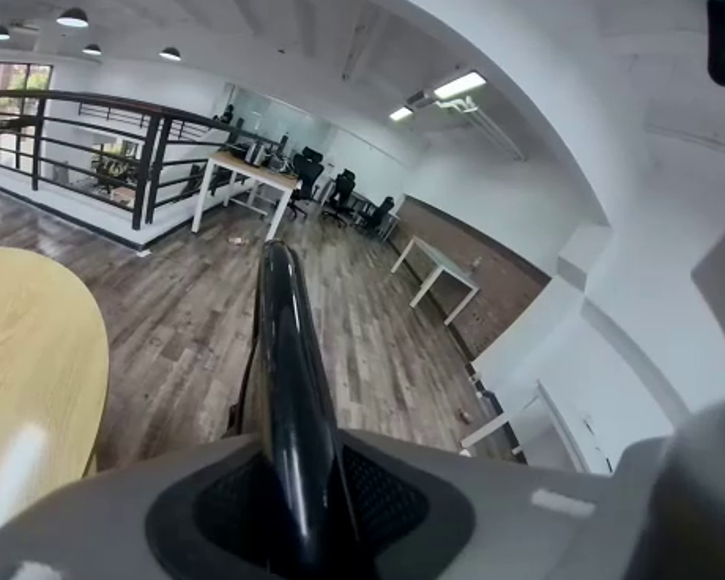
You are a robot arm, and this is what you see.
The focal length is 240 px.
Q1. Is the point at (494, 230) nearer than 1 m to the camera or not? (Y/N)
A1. N

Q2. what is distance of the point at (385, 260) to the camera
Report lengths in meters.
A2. approximately 4.88 m

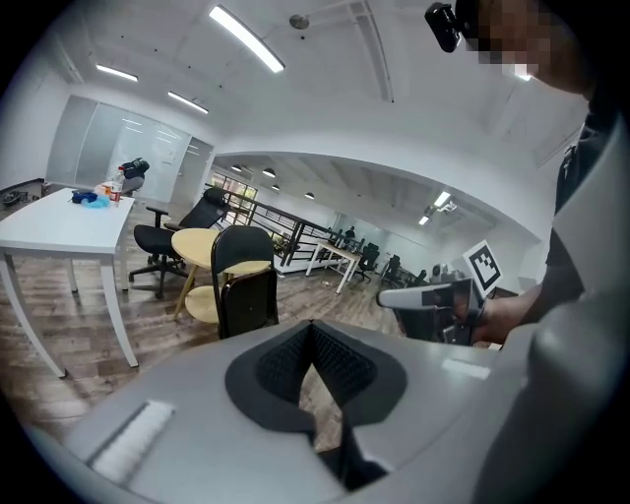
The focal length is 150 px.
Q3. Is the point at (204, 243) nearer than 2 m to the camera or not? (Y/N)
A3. Y

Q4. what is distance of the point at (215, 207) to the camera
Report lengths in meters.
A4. approximately 1.36 m

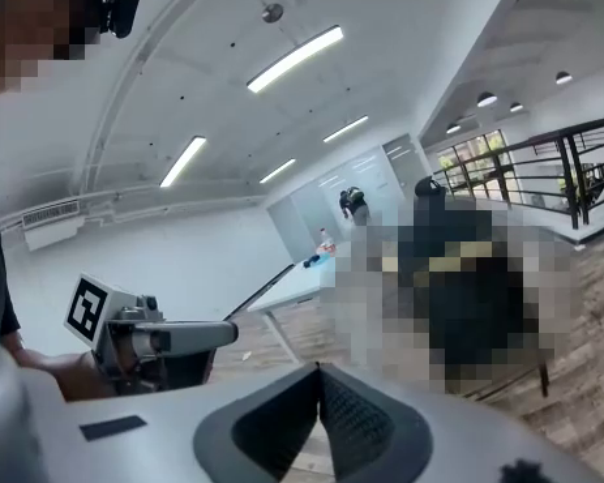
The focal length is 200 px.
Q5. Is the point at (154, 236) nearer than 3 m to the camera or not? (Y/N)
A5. N

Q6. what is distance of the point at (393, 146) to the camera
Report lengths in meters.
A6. approximately 4.95 m

